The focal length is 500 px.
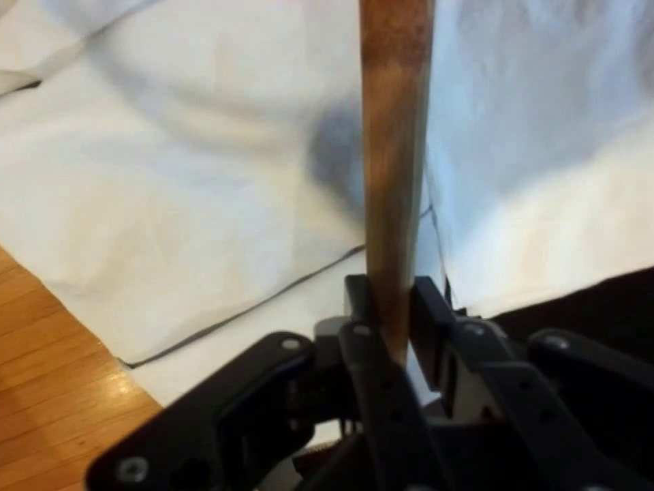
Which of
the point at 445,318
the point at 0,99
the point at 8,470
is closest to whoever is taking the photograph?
the point at 445,318

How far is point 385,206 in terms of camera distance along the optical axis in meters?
0.138

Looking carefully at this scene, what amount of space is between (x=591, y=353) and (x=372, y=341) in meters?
0.050

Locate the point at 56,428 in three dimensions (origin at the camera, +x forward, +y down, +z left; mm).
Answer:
(1214, 458, 678)

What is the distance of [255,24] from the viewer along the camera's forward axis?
0.212 m

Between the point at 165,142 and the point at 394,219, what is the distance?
13.5 cm

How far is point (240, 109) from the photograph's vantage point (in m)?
0.226

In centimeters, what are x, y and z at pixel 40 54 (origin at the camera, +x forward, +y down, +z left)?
(20.1, -7.9, 11.8)

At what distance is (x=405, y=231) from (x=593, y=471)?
0.260 feet

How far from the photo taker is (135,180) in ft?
0.763

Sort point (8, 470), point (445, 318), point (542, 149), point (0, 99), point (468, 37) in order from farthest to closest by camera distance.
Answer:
point (8, 470)
point (542, 149)
point (468, 37)
point (0, 99)
point (445, 318)

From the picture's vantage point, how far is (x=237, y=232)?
245mm

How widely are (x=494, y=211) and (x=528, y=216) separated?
1.9 centimetres

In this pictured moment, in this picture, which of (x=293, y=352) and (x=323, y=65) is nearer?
(x=293, y=352)

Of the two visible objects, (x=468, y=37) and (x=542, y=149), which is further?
(x=542, y=149)

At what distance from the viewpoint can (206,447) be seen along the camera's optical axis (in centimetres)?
8.8

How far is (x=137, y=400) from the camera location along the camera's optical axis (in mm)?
1195

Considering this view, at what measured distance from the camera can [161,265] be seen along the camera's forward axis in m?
0.249

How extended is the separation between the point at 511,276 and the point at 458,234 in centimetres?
4.2

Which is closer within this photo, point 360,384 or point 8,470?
point 360,384

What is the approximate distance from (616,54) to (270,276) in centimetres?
19.7

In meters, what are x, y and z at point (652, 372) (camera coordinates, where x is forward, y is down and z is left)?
(0.112, 0.028, -0.071)

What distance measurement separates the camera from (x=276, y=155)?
236mm
